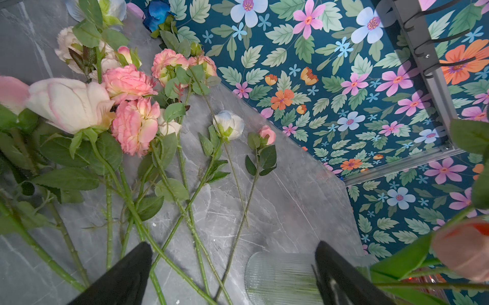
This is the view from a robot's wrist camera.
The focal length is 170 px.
Is it correct to say that the hot pink rose located at (168, 59) sits farther from the camera than the close pink rosebud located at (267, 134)? -> no
Suppose the wrist-camera picture is spun 180 degrees. Of the close pink rosebud or the hot pink rose located at (168, 59), which ends up closer to the image's top? -> the close pink rosebud
If a robot used the close pink rosebud's position as its estimate of where the hot pink rose located at (168, 59) is, which way would that estimate be off in the image, right or left? -> right
Turn this picture through a half turn: is the hot pink rose located at (168, 59) then on the left or right of it? -> right
After mirroring the image top-to-bottom, on which side of the gripper, right or left, would the close pink rosebud sit? -> right
If the picture were mirrored top-to-bottom, would the close pink rosebud then sit nearer the top edge than the hot pink rose located at (168, 59)? -> yes
